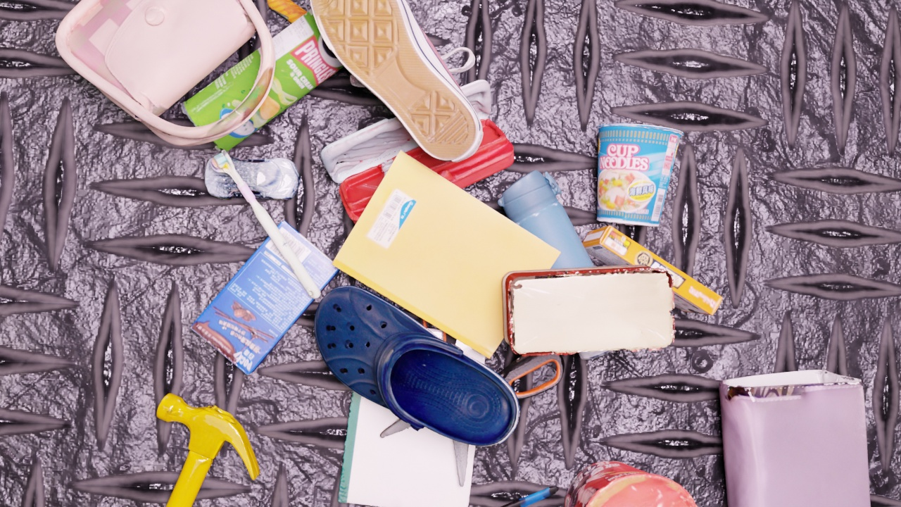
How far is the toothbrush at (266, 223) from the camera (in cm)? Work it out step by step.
Edges: (216, 154), (313, 299)
True span across the view ≈ 19.1 cm
Apparent span = √((313 - 216)² + (299 - 154)²) = 174 px
Focal length ≈ 650 px
Distance = focal length × true span / apparent span = 650 × 19.1 / 174 = 71.4 cm
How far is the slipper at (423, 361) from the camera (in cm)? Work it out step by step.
Edges: (316, 309), (508, 436)
True span across the view ≈ 24.3 cm
Apparent span = √((508 - 316)² + (436 - 309)²) = 230 px
Distance = focal length × true span / apparent span = 650 × 24.3 / 230 = 68.7 cm
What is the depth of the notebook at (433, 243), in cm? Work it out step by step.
Edges: (347, 237), (504, 338)
True span across the view ≈ 20.3 cm
Apparent span = √((504 - 347)² + (338 - 237)²) = 187 px
Distance = focal length × true span / apparent span = 650 × 20.3 / 187 = 70.6 cm
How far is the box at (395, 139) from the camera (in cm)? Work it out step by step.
Edges: (341, 202), (503, 132)
True span across the view ≈ 19.5 cm
Apparent span = √((503 - 341)² + (202 - 132)²) = 176 px
Distance = focal length × true span / apparent span = 650 × 19.5 / 176 = 72.0 cm
